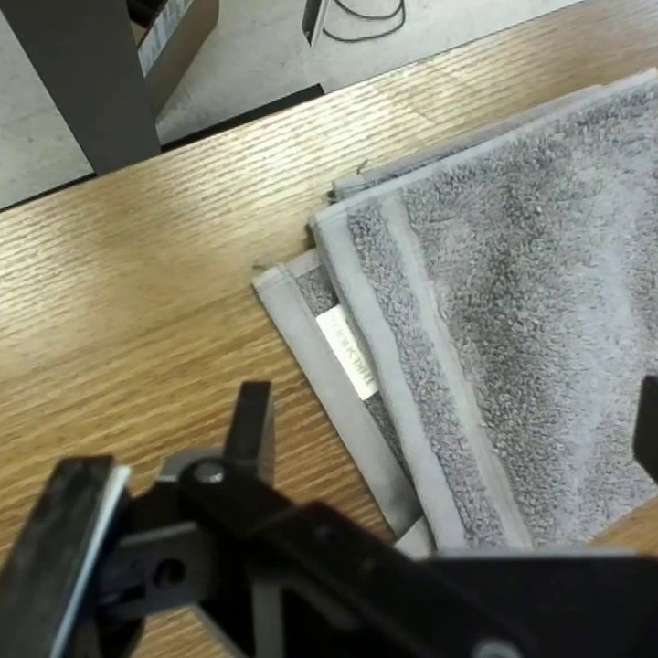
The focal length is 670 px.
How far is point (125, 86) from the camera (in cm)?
60.2
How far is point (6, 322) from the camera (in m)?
0.258
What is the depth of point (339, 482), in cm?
27.5
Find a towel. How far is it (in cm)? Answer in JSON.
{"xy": [546, 302], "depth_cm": 26.9}
